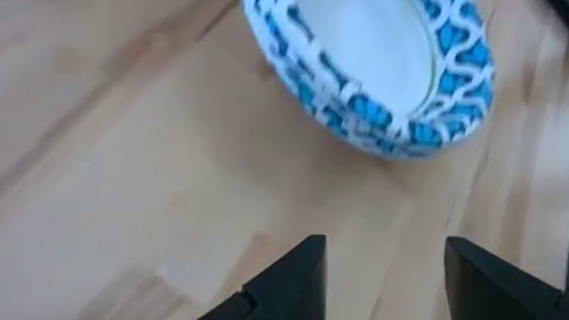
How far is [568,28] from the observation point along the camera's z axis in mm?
560

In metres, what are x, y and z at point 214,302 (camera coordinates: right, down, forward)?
(-0.033, 0.069, 0.219)

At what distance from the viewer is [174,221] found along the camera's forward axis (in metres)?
0.222

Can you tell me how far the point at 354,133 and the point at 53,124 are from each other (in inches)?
5.46

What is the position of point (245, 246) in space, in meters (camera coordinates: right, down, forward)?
(-0.020, 0.045, 0.236)

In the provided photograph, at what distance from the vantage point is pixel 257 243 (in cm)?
23.9

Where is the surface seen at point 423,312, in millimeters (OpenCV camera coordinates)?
(91, 100, 281)

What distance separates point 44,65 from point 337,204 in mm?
166

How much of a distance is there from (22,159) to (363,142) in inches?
6.11

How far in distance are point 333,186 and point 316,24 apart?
10.8 centimetres

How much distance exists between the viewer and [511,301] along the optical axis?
66mm

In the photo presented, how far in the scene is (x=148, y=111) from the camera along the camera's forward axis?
23.4 cm

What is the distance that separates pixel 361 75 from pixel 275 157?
86 mm

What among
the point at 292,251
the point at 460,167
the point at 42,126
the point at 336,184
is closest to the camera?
the point at 292,251

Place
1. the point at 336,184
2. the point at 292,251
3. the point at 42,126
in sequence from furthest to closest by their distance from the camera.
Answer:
the point at 336,184 > the point at 42,126 > the point at 292,251

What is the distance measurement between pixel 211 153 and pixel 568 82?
47.5 centimetres

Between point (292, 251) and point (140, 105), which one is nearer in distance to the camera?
point (292, 251)

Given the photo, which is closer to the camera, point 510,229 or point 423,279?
point 423,279

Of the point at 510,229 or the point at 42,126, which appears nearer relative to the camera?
the point at 42,126

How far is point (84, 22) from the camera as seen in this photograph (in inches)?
9.16

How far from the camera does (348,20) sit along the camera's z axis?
311mm

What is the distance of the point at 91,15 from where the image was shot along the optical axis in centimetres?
23.5

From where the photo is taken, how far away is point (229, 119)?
0.255 meters
